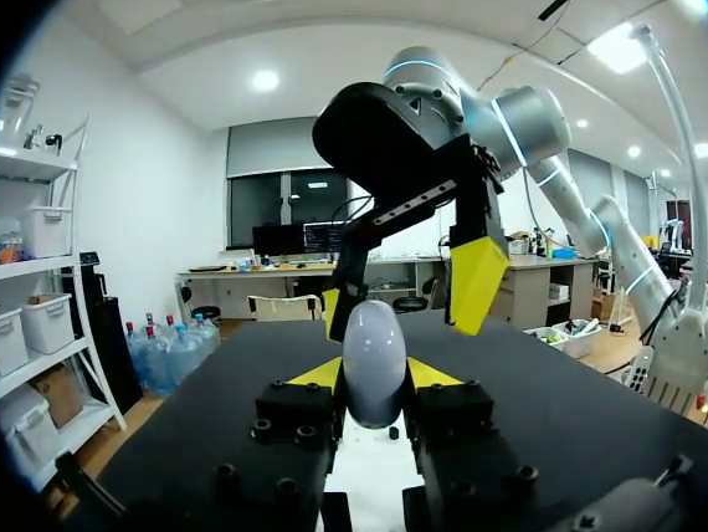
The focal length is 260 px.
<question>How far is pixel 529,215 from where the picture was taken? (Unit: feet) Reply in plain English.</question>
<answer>Close to 9.2 feet.</answer>
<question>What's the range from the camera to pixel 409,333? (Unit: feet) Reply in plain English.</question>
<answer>It's roughly 1.9 feet from the lens.</answer>
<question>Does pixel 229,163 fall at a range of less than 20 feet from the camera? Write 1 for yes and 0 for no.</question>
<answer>1</answer>
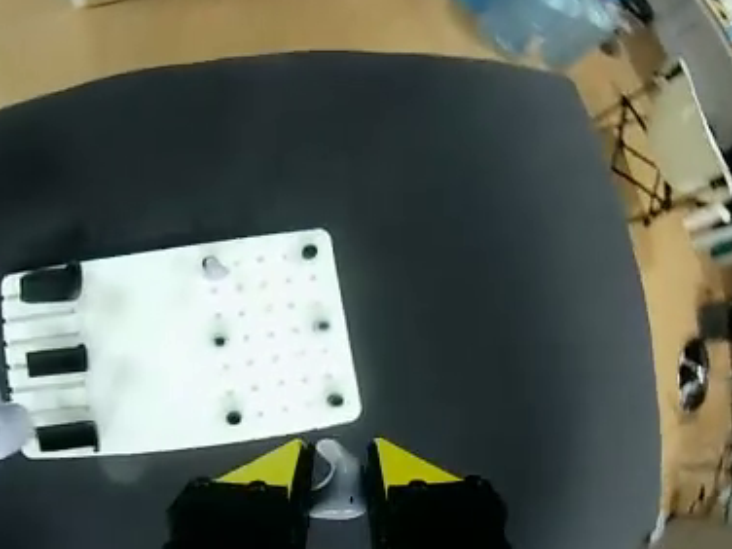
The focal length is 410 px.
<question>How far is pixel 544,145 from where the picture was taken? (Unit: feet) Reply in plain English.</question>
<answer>Close to 1.4 feet.</answer>
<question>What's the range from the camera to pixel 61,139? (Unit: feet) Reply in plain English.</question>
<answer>It's roughly 1.0 feet from the lens.</answer>
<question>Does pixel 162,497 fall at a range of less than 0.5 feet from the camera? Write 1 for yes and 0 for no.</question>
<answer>0</answer>
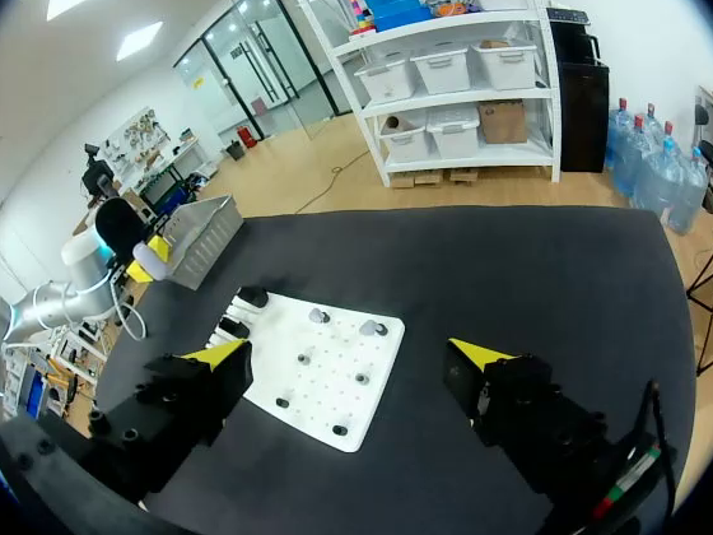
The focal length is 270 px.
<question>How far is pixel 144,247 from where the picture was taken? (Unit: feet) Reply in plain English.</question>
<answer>Close to 0.8 feet.</answer>
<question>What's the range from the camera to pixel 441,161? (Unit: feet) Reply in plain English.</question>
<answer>It's roughly 4.9 feet from the lens.</answer>
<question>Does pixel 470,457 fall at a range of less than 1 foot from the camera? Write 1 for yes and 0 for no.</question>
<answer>1</answer>
